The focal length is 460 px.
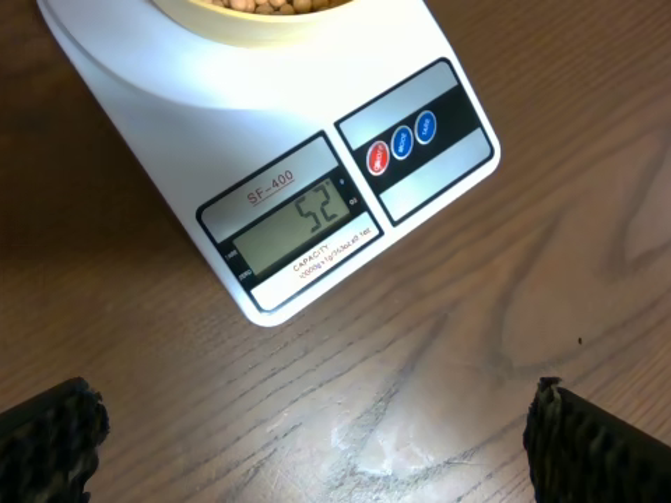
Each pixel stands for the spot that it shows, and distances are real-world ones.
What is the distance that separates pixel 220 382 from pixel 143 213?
3.28 inches

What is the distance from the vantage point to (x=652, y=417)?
0.263 m

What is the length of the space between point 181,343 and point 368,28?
0.163m

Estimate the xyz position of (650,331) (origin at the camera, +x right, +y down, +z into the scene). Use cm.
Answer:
(18.2, 4.6, 26.6)

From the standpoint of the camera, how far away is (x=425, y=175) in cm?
21.5

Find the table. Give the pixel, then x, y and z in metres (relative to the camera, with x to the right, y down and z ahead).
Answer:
(568, 281), at (0.128, 0.016, 0.253)

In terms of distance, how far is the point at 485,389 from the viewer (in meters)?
0.237

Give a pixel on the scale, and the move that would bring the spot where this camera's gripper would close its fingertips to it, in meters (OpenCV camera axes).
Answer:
(136, 98), offset (-0.074, -0.094, 0.080)

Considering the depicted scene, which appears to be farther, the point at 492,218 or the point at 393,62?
the point at 492,218

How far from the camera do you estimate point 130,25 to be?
162 mm

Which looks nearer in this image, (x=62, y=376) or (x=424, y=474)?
(x=62, y=376)

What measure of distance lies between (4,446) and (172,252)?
0.138 metres

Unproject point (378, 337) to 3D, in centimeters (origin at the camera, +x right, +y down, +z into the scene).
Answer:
(2.1, 4.2, 22.4)

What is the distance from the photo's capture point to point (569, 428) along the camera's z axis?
0.086 meters

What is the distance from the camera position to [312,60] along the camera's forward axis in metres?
0.192

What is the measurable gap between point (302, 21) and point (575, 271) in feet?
0.660

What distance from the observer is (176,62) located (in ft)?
0.555

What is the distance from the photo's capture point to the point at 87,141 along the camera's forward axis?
194 mm

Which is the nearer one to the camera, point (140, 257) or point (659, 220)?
point (140, 257)
